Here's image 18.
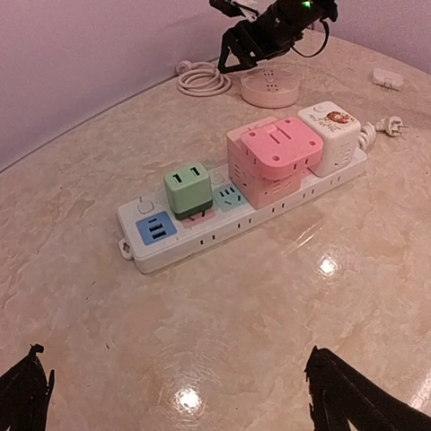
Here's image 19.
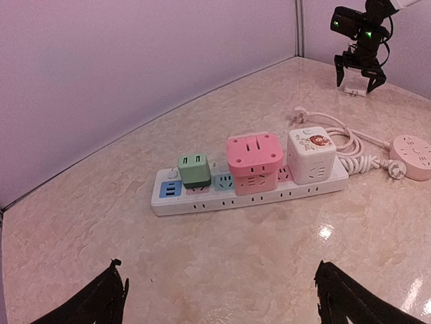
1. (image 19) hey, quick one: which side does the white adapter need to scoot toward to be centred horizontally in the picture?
left
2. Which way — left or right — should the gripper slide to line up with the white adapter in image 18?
right
